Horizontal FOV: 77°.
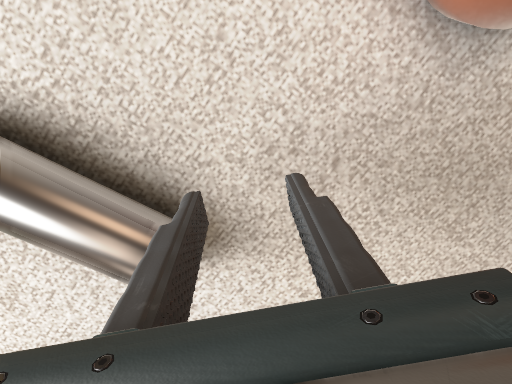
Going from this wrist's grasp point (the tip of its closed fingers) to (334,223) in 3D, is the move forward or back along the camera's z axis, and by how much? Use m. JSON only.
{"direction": "back", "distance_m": 0.076}

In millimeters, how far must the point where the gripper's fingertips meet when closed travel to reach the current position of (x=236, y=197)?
90

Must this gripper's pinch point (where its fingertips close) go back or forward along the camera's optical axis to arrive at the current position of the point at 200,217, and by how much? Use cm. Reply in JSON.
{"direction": "back", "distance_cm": 2.1}

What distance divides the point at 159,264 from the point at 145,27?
0.20m

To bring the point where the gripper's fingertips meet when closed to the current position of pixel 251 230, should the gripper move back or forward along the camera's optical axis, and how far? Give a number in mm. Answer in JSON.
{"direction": "forward", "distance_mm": 102}

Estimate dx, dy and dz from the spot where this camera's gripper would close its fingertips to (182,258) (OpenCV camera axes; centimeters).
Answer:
(-2.4, 2.3, -7.3)

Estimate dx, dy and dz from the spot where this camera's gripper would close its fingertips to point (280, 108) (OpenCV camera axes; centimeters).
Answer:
(2.7, -7.5, 6.4)

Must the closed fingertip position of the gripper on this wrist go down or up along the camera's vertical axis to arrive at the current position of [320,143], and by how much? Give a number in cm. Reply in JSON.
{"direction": "up", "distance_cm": 4.8}

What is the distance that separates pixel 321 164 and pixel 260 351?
0.24 m

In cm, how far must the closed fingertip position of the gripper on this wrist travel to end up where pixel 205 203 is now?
9.9

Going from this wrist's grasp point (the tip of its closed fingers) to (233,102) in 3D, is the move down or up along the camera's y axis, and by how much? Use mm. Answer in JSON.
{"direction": "up", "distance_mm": 79}

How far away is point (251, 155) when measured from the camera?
285 millimetres

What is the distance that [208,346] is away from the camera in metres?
0.07

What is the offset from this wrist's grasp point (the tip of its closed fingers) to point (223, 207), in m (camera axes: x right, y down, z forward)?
(-0.024, 0.009, 0.092)

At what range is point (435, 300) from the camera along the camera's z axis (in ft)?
0.23

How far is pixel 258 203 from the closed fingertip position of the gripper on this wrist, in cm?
9.3

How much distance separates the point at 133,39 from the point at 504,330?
0.903 feet

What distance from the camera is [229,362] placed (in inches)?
2.53

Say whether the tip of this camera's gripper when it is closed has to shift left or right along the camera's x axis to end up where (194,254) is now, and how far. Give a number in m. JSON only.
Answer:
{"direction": "left", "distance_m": 0.024}

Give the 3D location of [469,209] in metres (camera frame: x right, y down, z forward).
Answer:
(0.207, 0.017, 0.314)
